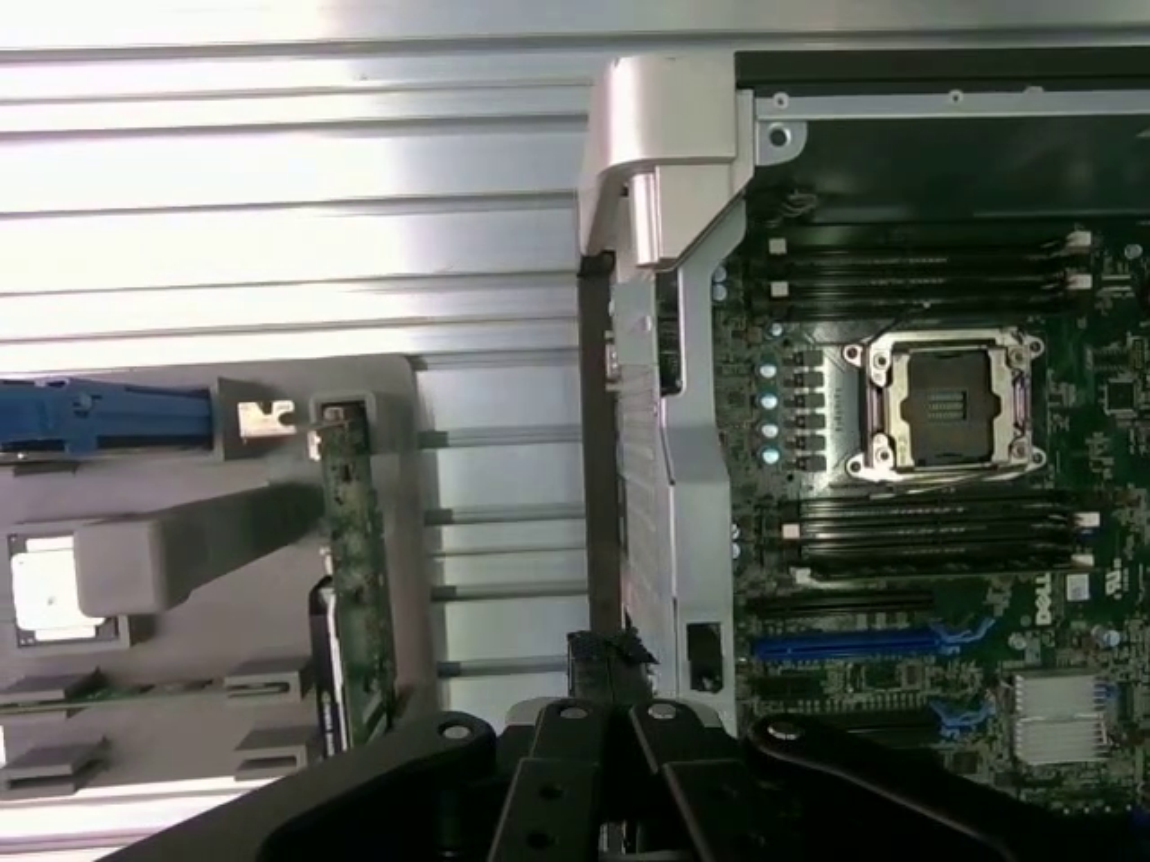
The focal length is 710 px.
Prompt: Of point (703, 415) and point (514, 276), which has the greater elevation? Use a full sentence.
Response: The one that's higher is point (703, 415).

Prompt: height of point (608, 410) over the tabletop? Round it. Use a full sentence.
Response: Point (608, 410) is 2cm above the tabletop.

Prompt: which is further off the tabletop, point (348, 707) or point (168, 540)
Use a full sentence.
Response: The one that's higher is point (168, 540).

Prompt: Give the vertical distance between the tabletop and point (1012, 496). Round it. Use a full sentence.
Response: Measured up from the tabletop, point (1012, 496) is at 2cm.

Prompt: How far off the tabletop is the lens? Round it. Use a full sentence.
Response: The lens's height over the tabletop is 36cm.

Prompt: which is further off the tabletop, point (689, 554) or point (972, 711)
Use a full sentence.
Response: The one that's higher is point (689, 554).

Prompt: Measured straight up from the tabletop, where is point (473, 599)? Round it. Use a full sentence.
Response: Measured up from the tabletop, point (473, 599) is at 0cm.

